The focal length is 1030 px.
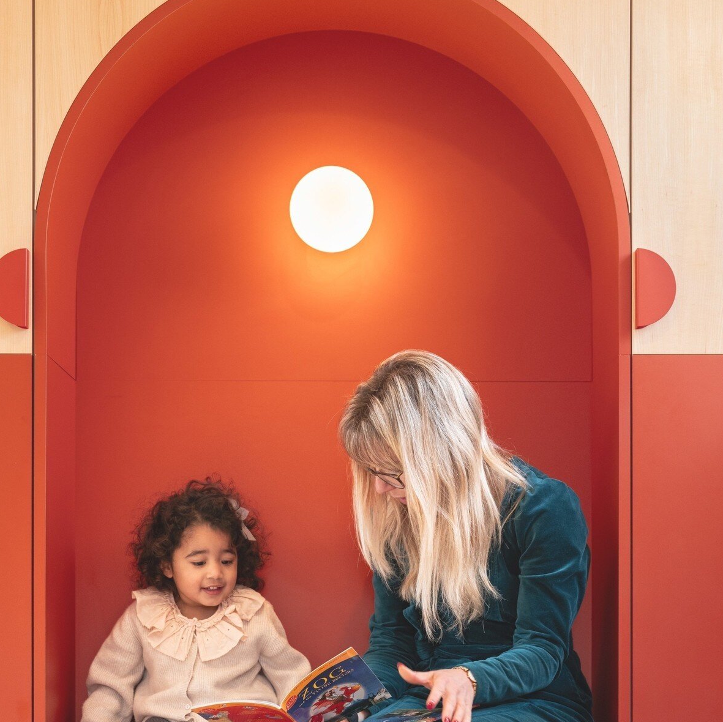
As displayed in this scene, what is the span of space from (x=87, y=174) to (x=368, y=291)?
2.99ft

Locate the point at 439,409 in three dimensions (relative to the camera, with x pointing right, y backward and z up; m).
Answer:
(0.18, -2.44, -0.11)

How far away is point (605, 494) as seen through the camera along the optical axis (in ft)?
9.45

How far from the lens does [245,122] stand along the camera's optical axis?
3213 millimetres

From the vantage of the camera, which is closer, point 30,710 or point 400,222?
point 30,710

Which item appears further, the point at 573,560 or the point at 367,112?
the point at 367,112

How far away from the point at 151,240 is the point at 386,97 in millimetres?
861

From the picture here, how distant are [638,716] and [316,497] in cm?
110

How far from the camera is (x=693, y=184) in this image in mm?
2729

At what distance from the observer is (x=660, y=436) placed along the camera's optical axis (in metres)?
2.70

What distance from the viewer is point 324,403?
10.5ft

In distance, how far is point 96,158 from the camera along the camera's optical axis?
3.00 m

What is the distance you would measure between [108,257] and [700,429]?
1795 mm

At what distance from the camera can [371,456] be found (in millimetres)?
2477

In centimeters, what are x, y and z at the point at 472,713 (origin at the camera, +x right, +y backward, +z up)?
(25, -238, -80)

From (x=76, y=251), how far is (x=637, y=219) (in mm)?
1624

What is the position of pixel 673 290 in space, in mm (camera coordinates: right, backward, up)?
(809, -2698, 184)

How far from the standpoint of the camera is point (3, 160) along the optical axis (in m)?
2.70

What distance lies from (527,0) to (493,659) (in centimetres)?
168

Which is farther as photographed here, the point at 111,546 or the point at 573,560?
the point at 111,546

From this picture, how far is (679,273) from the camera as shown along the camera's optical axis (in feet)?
8.92
